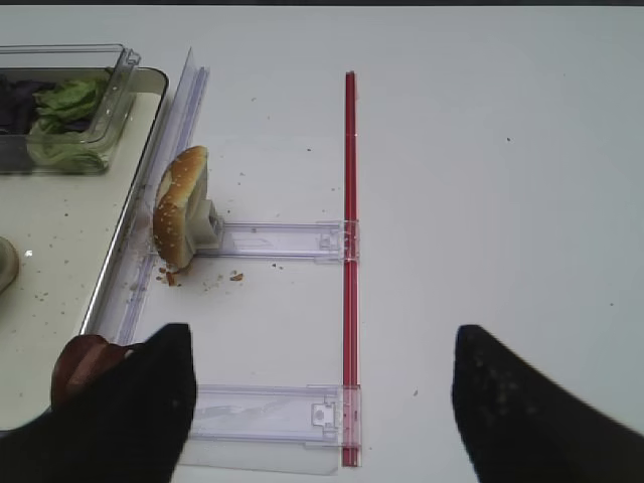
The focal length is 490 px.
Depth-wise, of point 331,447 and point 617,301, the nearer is point 331,447.
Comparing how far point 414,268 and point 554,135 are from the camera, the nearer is point 414,268.
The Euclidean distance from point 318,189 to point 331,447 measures 21.9 cm.
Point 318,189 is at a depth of 44.7 cm.
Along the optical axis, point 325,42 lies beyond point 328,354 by 23.0 cm.
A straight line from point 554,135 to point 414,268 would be 21.6 cm long.
